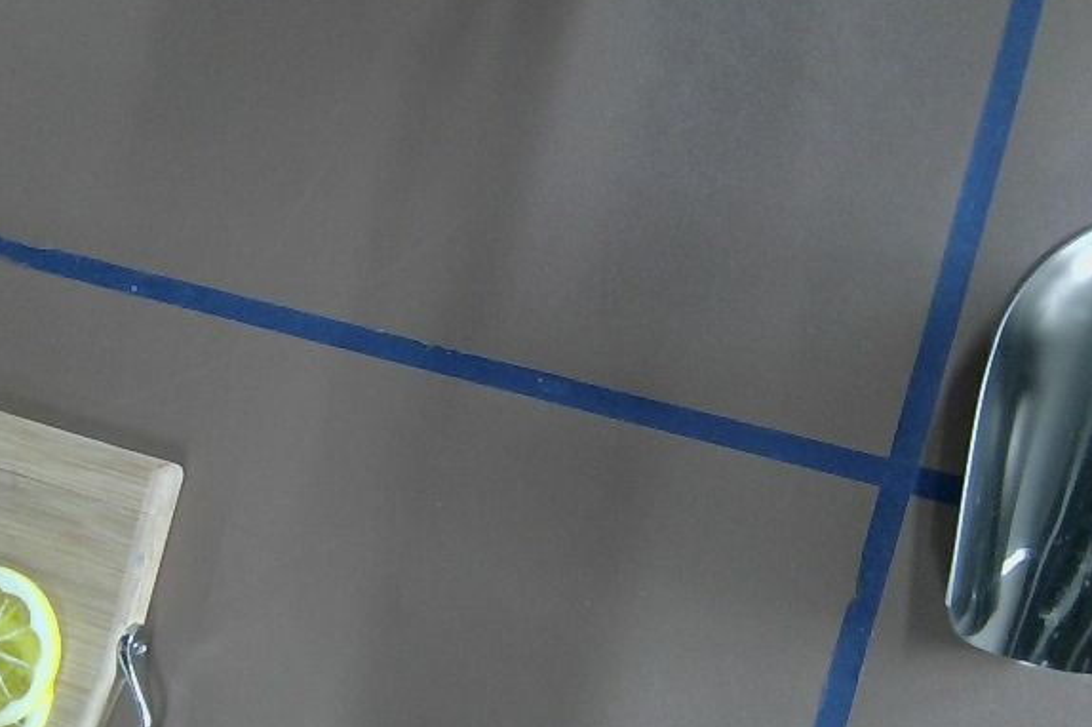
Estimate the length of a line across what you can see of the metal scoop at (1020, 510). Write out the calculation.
True size ~ 12.1 cm
Edge pixels: (1020, 288), (1020, 659)
Size in the image = 659 - 288 = 371 px
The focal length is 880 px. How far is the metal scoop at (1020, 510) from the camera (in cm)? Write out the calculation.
Depth = focal length * true size / size in the image = 880 * 12.1 / 371 = 28.7 cm
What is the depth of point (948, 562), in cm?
29.9
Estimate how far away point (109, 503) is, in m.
0.33
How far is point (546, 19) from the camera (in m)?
0.32
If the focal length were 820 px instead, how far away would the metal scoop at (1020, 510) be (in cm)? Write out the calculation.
Depth = focal length * true size / size in the image = 820 * 12.1 / 371 = 26.7 cm
